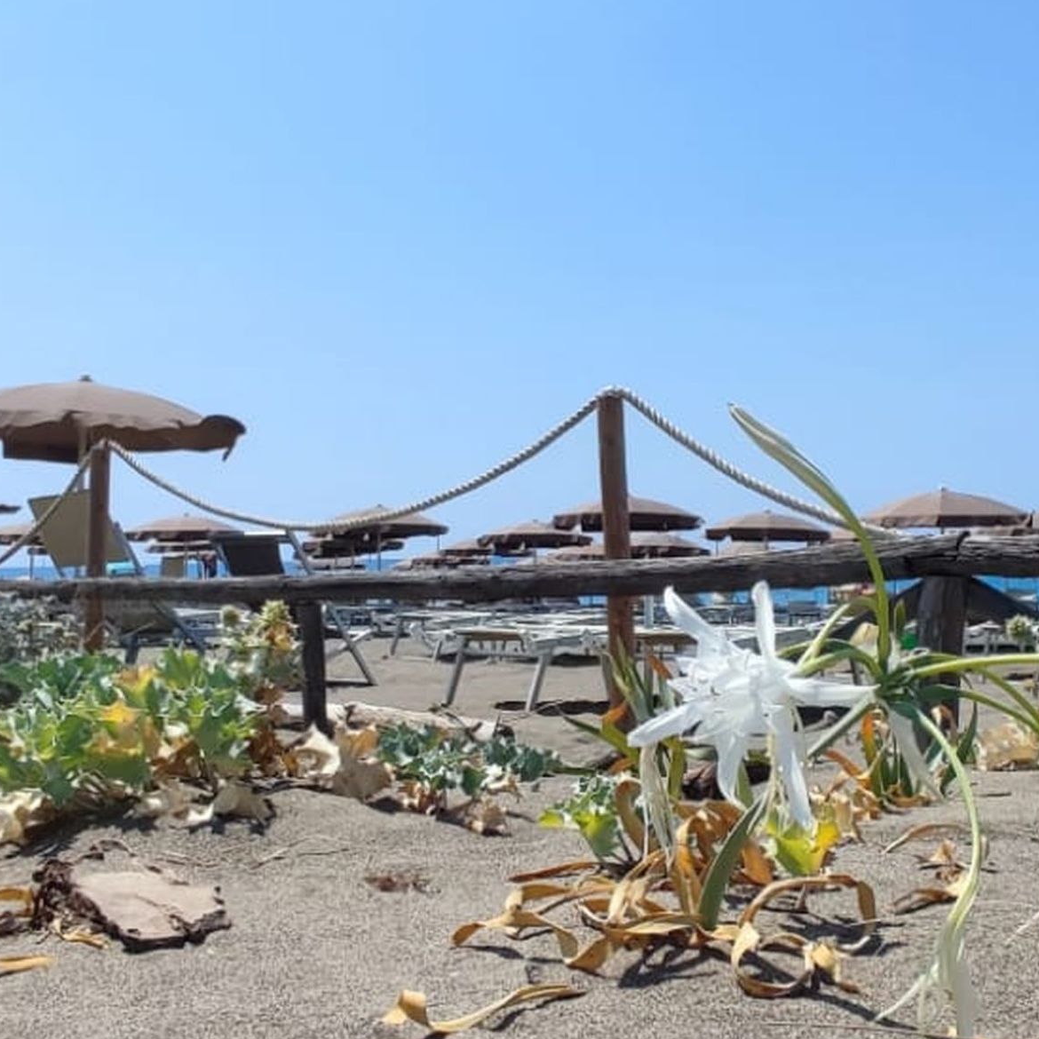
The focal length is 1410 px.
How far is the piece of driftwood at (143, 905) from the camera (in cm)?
231.4
